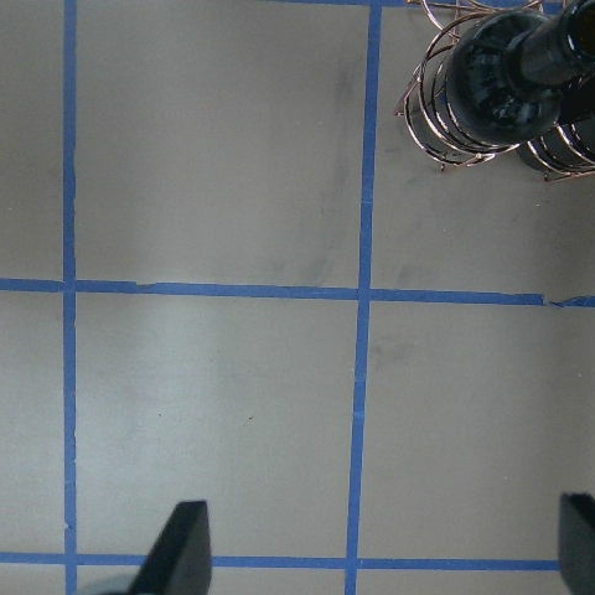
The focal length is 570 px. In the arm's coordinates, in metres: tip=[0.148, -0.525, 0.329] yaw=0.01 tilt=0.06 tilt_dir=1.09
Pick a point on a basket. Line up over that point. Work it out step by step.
Basket: pixel (434, 118)
Going straight down, the gripper lands at: (342, 351)
Offset right in the image ≈ 0.062 m
Offset up in the image ≈ 0.168 m
Image right, in the arm's axes = (cos(yaw), sin(yaw)) = (cos(0.01), sin(0.01)) = (1.000, 0.010)
Image up, in the arm's axes = (-sin(yaw), cos(yaw)) = (-0.010, 1.000)
Move = offset right · image right + offset up · image up = 0.062 · (1.000, 0.010) + 0.168 · (-0.010, 1.000) = (0.060, 0.169) m
Goal = tip + move = (0.148, -0.525) + (0.060, 0.169) = (0.208, -0.356) m
Distance to move = √(0.060² + 0.169²) = 0.179 m
Already lined up (within 0.02 m)? 0.179 ≥ 0.02, so no
